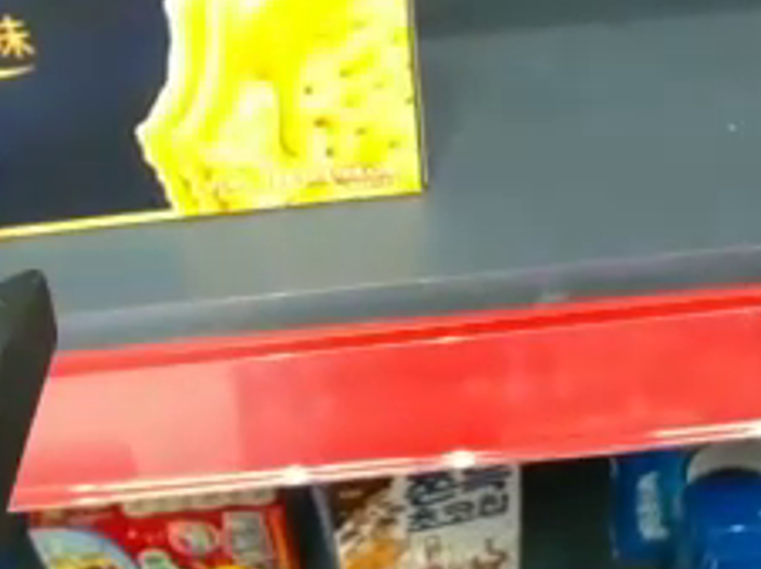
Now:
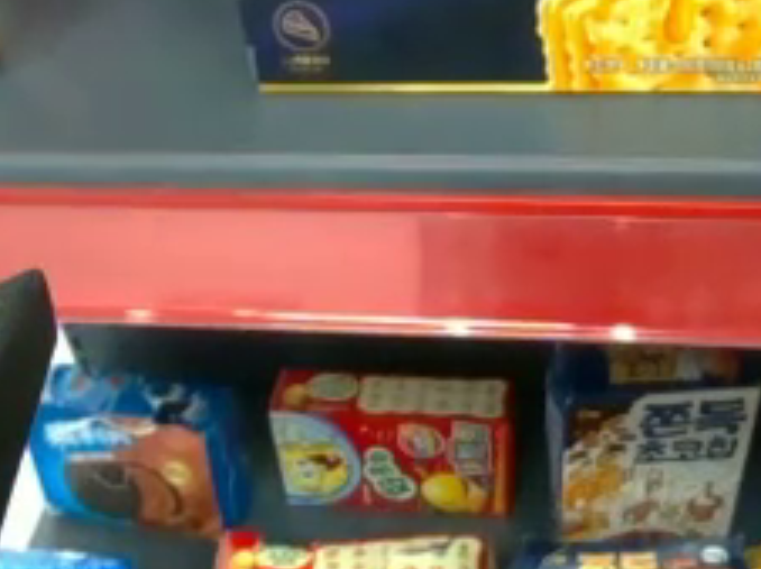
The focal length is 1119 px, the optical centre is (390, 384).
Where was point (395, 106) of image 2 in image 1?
[11, 253]
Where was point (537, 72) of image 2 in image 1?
[158, 200]
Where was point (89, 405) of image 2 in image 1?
out of view
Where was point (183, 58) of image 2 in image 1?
out of view
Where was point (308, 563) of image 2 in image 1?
out of view
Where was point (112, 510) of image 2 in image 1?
out of view
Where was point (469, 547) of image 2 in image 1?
out of view
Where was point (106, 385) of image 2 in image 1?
out of view
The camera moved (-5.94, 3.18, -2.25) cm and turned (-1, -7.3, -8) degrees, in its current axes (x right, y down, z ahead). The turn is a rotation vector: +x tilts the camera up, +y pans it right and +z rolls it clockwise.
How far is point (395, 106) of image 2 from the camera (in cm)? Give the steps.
Same point in image 1: (11, 253)
Lens distortion: small
With the camera's turn undone = (11, 253) rotated by (1, 7.3, 8) degrees = (185, 198)
Shift in x = 185 - 395 = -210 px
Pixels from centre = 185 - 390 = -205 px
Depth = (focal length * move right - pixels from centre * move ahead) / shift = (1119 * (-5.94) - (-205) * (-2.25)) / (-210) = (-6646.86 - 461.25) / (-210) = -7108.11 / (-210) = 33.8 cm
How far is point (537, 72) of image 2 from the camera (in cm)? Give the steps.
Same point in image 1: (158, 200)
Lens distortion: small
With the camera's turn undone = (158, 200) rotated by (1, 7.3, 8) degrees = (331, 163)
Shift in x = 331 - 537 = -206 px
Pixels from centre = 331 - 390 = -59 px
Depth = (focal length * move right - pixels from centre * move ahead) / shift = (1119 * (-5.94) - (-59) * (-2.25)) / (-206) = (-6646.86 - 132.75) / (-206) = -6779.61 / (-206) = 32.9 cm
